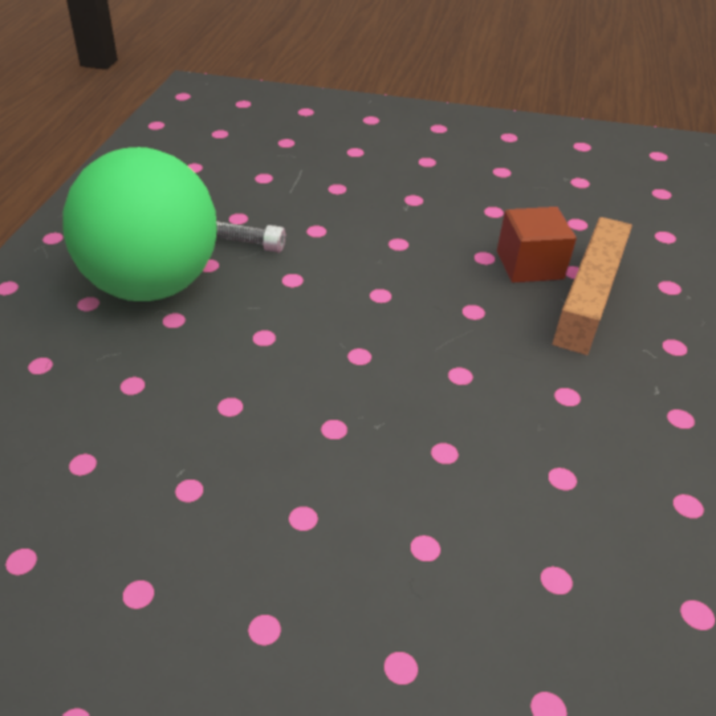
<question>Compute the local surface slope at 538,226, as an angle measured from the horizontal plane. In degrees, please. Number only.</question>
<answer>0</answer>
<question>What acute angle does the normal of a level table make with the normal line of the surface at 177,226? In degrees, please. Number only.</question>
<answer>64</answer>
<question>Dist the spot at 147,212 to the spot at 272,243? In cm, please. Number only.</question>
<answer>8.1</answer>
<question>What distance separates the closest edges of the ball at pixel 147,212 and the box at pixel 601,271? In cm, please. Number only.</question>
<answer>15.1</answer>
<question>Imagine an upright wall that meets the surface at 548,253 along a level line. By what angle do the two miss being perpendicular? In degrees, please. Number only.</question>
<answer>90</answer>
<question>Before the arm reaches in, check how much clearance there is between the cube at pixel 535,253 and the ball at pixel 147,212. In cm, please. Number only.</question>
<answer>13.6</answer>
